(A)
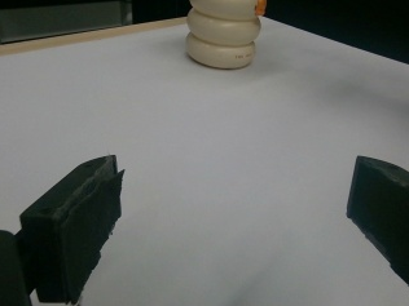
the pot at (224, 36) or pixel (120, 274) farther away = the pot at (224, 36)
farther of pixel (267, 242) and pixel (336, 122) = pixel (336, 122)
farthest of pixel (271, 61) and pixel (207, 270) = pixel (271, 61)
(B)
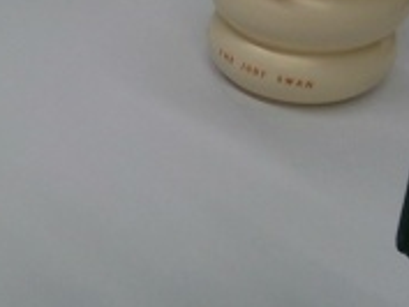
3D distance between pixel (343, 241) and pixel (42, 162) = 5 in
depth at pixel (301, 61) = 10 in
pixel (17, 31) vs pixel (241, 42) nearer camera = pixel (241, 42)
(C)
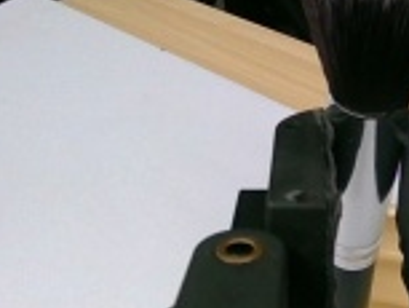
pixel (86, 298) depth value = 13 in
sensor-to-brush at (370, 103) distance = 3 in
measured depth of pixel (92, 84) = 19 in
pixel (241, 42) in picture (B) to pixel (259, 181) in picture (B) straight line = 3 in
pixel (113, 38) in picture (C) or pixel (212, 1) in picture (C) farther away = pixel (212, 1) in picture (C)
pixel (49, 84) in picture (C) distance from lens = 19 in
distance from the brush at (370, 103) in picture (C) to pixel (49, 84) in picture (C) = 17 in
